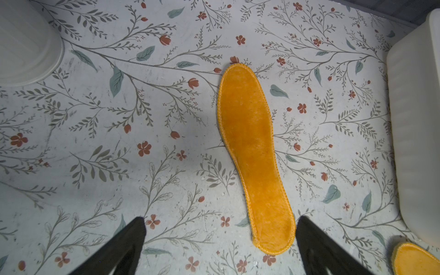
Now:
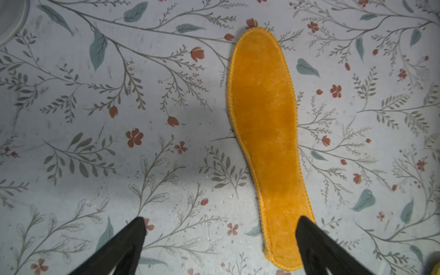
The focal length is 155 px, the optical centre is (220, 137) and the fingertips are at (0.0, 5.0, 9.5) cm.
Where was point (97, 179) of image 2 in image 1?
[113, 183]
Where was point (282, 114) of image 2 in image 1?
[260, 126]
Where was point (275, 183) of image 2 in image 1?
[257, 181]
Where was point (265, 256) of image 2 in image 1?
[253, 243]
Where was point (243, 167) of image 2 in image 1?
[232, 169]
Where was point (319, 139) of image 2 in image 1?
[291, 146]
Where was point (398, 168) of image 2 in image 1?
[356, 167]
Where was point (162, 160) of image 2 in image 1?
[166, 166]
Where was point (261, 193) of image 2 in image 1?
[247, 189]
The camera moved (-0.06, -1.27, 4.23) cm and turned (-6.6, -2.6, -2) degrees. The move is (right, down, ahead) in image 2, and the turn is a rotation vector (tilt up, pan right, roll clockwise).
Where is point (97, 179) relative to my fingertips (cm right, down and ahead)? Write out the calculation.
Match in image 1: (113, 183)
Lens distortion: small
With the camera's turn undone = (113, 183) rotated by (6.6, 2.6, 2) degrees = (124, 160)
Parallax in x = 124 - 97 = 27 px
Pixels from centre = 124 - 220 = -96 px
Depth = (focal length × move right - pixels from centre × move ahead) / parallax = (155 × (-0.06) - (-96) × 4.23) / 27 = (-9.3 - (-406.08)) / 27 = 396.78 / 27 = 14.7 cm
Right of the camera ≈ -11.7 cm
Down from the camera ≈ 3.8 cm
Offset = (right, down, depth) - fingertips = (-11.7, 3.8, 14.7) - (0.0, 5.0, 9.5) = (-11.7, -1.2, 5.2) cm
Between the fingers? no
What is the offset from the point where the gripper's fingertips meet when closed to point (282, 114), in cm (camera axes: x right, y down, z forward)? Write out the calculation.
Match in image 1: (260, 126)
Lens distortion: small
With the camera's turn undone = (260, 126) rotated by (6.6, 2.6, 2) degrees = (269, 109)
Parallax in x = 269 - 282 = -13 px
Pixels from centre = 269 - 220 = 49 px
Depth = (focal length × move right - pixels from centre × move ahead) / parallax = (155 × (-0.06) - 49 × 4.23) / (-13) = (-9.3 - 207.27) / (-13) = -216.57 / (-13) = 16.7 cm
Right of the camera ≈ 6.7 cm
Down from the camera ≈ -2.3 cm
Offset = (right, down, depth) - fingertips = (6.7, -2.3, 16.7) - (0.0, 5.0, 9.5) = (6.7, -7.3, 7.2) cm
Between the fingers? no
